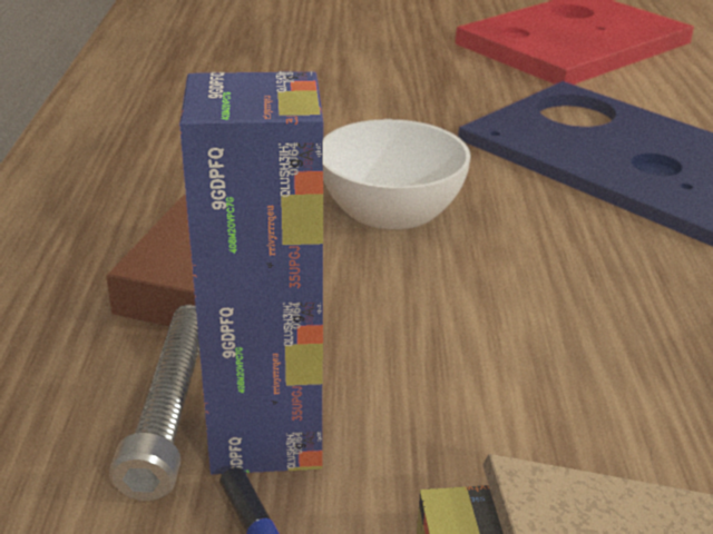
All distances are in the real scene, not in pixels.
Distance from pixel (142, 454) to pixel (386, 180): 0.275 m
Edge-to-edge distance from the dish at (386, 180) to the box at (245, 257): 0.136 m
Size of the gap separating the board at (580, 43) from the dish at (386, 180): 0.185 m
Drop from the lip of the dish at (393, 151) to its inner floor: 0.032 m
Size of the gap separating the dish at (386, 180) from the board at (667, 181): 0.057 m
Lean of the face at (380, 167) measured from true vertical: 35°
